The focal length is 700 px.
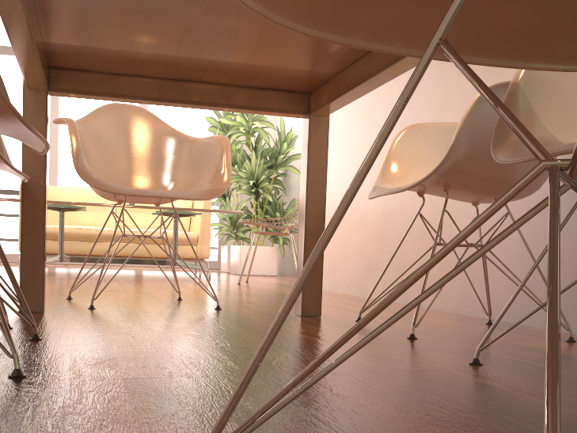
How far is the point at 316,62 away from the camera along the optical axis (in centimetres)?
213

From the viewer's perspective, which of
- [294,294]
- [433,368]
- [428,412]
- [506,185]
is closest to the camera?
[294,294]

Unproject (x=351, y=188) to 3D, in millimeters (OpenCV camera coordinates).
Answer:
(47, -20, 536)

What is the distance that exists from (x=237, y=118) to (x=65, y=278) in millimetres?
2820

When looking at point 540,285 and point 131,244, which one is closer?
point 540,285

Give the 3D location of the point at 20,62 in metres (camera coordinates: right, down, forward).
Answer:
(-0.72, -0.41, 1.93)

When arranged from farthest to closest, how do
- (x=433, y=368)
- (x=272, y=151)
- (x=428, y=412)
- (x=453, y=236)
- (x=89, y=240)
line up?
(x=272, y=151)
(x=89, y=240)
(x=453, y=236)
(x=433, y=368)
(x=428, y=412)

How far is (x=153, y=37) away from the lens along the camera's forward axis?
1934mm

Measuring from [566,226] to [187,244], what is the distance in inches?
191

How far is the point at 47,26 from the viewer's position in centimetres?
187

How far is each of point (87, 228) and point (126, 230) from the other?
36 cm

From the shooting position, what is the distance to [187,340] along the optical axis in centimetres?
166

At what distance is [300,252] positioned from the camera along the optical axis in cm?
252

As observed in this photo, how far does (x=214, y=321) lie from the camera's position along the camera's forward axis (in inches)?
84.9

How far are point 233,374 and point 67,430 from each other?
0.46m

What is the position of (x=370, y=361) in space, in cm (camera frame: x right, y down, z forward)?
(17, 30, 144)

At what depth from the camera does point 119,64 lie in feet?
7.26

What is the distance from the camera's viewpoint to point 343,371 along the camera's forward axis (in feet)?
4.25

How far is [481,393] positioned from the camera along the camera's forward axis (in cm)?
114

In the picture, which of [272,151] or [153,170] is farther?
[272,151]

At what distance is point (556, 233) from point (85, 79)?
7.03 ft

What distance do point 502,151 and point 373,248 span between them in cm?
239
